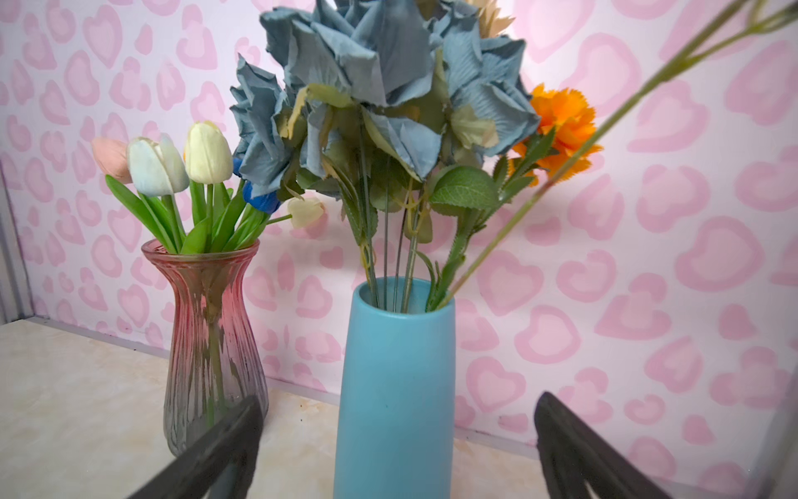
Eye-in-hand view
the orange bloom near (563, 109) distance from viewpoint ... 17.3 cm.
the vase near (395, 444) distance (gripper tips) ... 10.6 cm.
TCP aim correction toward the orange bloom near (563, 109) ... Right: 10.6 cm, up: 8.3 cm.
